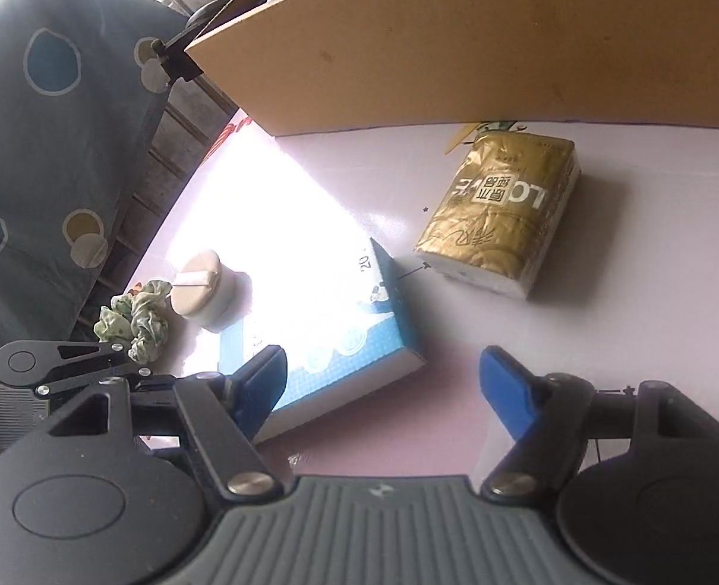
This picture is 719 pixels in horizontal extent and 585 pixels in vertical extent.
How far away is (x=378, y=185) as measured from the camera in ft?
0.938

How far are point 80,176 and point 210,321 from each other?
130.1cm

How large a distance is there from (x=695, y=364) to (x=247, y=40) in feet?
1.006

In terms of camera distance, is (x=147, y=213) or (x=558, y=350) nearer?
(x=558, y=350)

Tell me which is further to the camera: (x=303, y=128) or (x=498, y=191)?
(x=303, y=128)

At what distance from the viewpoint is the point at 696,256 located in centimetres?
15.5

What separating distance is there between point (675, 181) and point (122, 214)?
1.575 meters

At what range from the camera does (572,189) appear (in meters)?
0.195

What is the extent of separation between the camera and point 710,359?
137 mm

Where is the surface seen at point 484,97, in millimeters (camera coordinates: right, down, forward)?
(70, -109, 228)

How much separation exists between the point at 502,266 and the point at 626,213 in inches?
2.95

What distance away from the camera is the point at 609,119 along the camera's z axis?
19.8 centimetres

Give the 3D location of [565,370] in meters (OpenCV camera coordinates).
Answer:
(0.087, 0.034, 0.174)

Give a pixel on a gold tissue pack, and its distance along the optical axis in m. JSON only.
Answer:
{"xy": [500, 217], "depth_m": 0.178}

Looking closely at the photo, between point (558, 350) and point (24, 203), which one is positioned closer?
point (558, 350)

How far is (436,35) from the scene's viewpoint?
0.195 m

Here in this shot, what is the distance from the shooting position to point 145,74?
1.273 meters

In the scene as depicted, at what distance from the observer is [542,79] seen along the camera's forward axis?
0.633 ft
